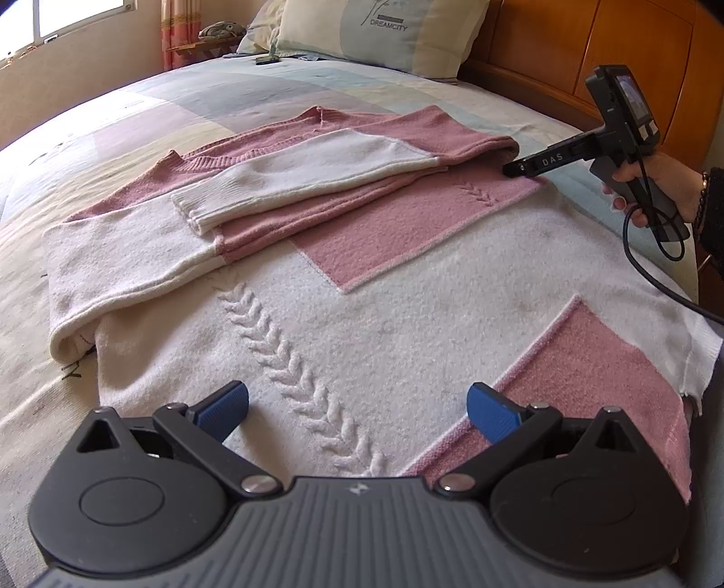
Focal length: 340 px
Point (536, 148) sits 17.4 inches from the camera.
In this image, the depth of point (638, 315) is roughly 8.3 inches.
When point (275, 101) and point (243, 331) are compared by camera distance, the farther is point (275, 101).
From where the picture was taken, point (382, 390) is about 6.3 inches away.
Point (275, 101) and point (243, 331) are 17.9 inches apart.
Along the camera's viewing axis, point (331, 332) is 7.1 inches out.
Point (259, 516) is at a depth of 2.0 inches.
